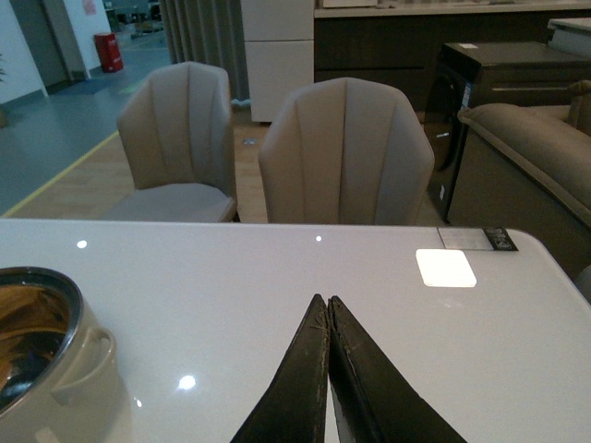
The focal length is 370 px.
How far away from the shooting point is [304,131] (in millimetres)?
1006

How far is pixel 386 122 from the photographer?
3.275 ft

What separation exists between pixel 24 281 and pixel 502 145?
1516 millimetres

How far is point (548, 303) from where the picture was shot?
0.595 m

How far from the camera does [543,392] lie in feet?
1.526

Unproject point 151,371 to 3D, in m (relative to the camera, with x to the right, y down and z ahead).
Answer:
(-0.192, 0.195, 0.488)

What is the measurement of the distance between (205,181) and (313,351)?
1.501 m

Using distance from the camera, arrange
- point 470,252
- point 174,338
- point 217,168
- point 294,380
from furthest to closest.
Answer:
1. point 217,168
2. point 470,252
3. point 174,338
4. point 294,380

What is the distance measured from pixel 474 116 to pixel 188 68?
3.957 ft

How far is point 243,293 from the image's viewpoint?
2.053 ft

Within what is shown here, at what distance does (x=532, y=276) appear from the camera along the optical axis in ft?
2.134

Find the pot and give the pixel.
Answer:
(64,388)

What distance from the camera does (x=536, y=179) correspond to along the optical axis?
119.4 cm

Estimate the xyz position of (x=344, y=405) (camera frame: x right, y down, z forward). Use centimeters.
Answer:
(1.1, 3.9, 7.8)

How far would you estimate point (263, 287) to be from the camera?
0.639m

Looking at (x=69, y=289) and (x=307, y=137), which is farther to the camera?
(x=307, y=137)

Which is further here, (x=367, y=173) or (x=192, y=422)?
(x=367, y=173)

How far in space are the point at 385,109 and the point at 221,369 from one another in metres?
0.792
